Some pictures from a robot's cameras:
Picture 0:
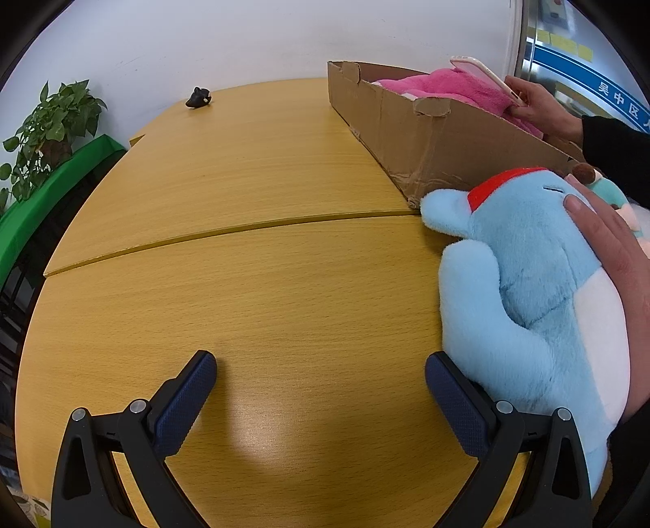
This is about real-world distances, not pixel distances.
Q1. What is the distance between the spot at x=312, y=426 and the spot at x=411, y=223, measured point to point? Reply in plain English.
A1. I get 15.0 cm.

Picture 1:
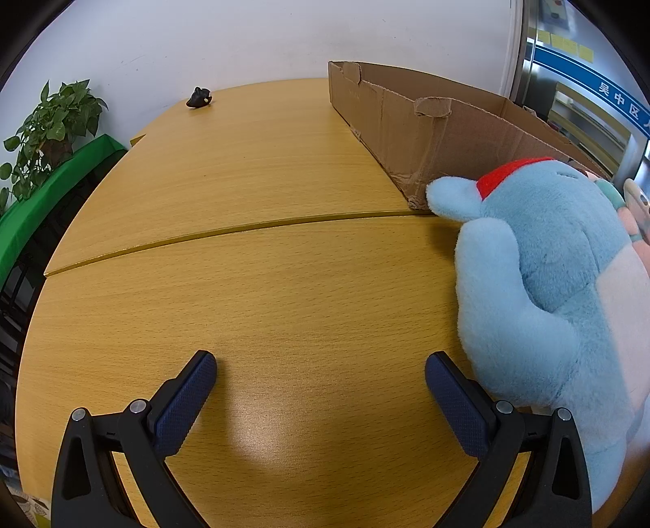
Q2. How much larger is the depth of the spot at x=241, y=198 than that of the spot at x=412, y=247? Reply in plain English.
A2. Around 3.1 cm deeper.

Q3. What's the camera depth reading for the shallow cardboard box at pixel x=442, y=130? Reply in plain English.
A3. Roughly 12.4 cm.

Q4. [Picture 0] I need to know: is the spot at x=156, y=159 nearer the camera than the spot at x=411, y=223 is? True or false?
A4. false

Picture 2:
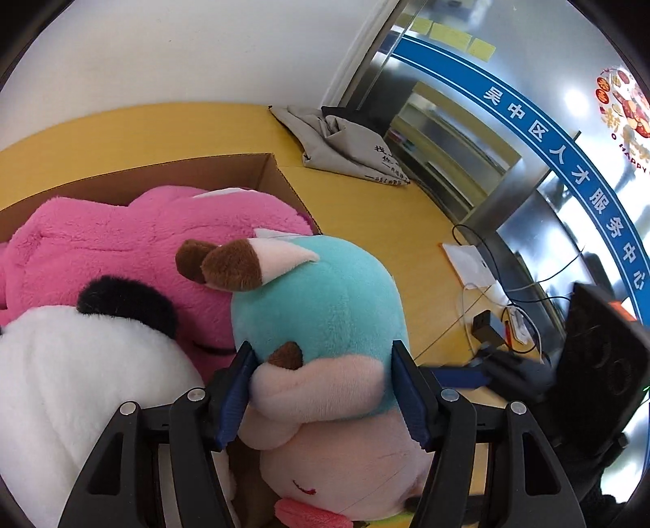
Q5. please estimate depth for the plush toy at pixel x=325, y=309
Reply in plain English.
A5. 9.8 cm from the camera.

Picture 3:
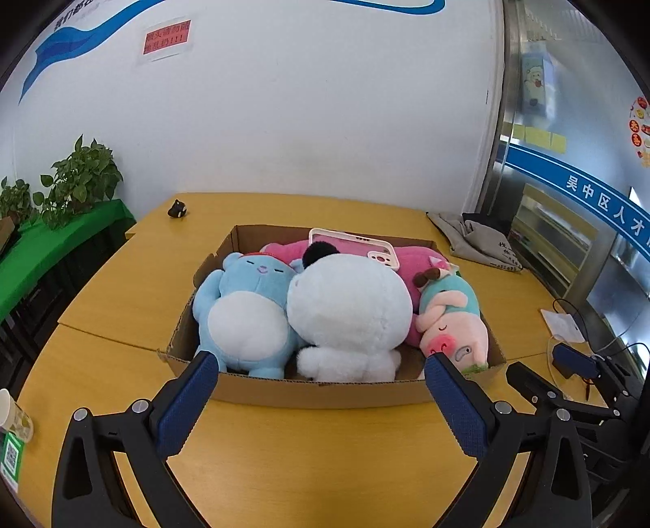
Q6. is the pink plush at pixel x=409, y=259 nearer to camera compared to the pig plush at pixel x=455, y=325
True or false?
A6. false

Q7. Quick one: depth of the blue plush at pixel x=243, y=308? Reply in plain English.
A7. It's about 28.9 cm away.

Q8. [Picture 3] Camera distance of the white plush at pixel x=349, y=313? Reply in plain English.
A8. Depth: 26.6 cm.

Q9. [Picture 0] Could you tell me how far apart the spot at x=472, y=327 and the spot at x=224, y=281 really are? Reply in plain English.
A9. Looks like 13.3 cm.

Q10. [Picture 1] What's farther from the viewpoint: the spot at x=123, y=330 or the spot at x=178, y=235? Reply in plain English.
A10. The spot at x=178, y=235 is further away.

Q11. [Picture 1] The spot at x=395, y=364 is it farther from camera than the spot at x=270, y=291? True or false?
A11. false

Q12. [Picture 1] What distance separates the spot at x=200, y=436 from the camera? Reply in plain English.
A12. Maybe 9.1 cm.

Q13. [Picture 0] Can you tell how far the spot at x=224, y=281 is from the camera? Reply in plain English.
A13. The depth is 14.4 cm.

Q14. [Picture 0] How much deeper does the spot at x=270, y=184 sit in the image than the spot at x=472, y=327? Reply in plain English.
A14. By about 11.9 cm.

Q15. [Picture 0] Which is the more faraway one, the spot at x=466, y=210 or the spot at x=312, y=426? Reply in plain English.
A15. The more distant is the spot at x=466, y=210.

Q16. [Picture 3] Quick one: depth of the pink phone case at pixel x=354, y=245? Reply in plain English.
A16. 43.8 cm.

